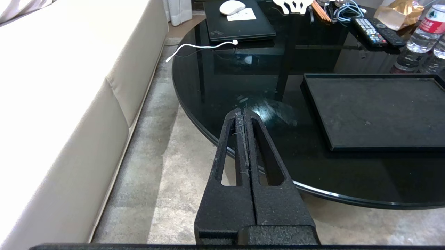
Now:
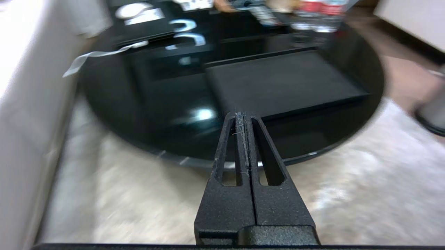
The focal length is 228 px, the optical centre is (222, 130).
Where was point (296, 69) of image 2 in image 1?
[407, 98]
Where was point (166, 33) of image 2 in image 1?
[262, 35]
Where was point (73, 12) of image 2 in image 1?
[168, 1]
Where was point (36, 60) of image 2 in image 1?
[137, 41]
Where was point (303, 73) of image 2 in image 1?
[416, 104]
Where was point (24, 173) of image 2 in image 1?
[113, 141]
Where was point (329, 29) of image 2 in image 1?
out of view
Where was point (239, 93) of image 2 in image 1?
[339, 112]
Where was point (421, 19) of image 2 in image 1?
out of view
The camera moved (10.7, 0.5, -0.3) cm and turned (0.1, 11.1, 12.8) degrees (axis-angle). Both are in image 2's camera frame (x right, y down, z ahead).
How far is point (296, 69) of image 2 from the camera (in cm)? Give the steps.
In image 1: (407, 98)
Lens distortion: small
Corrected for the turn = (407, 98) rotated by (-0.1, -11.1, -12.8) degrees = (334, 71)
Parallax in x = 334 − 296 = 38 px
Pixels from centre = 334 − 222 = 112 px
Depth = (focal length × move right − pixels from centre × move ahead) ÷ parallax = (228 × 10.7 − 112 × (-0.3)) ÷ 38 = (2439.6 − (-33.6)) ÷ 38 = 2473.2 ÷ 38 = 65.1 cm
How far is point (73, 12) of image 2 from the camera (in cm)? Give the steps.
In image 1: (168, 1)
Lens distortion: small
Corrected for the turn = (168, 1) rotated by (-0.1, -11.1, -12.8) degrees = (88, 13)
Parallax in x = 88 − 73 = 15 px
Pixels from centre = 88 − 222 = -134 px
Depth = (focal length × move right − pixels from centre × move ahead) ÷ parallax = (228 × 10.7 − (-134) × (-0.3)) ÷ 15 = (2439.6 − 40.2) ÷ 15 = 2399.4 ÷ 15 = 160.0 cm
